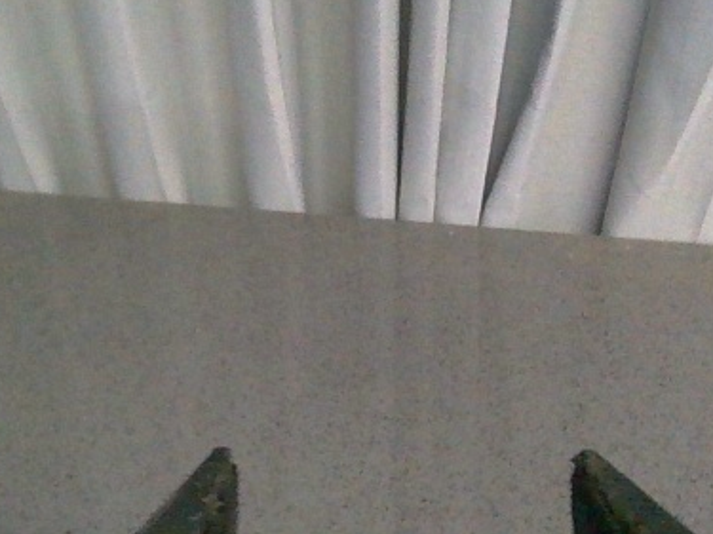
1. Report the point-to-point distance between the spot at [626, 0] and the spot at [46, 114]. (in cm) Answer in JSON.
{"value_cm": 52.6}
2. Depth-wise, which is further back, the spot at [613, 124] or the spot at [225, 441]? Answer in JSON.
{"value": "spot at [613, 124]"}
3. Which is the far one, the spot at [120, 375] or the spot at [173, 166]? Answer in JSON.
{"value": "spot at [173, 166]"}
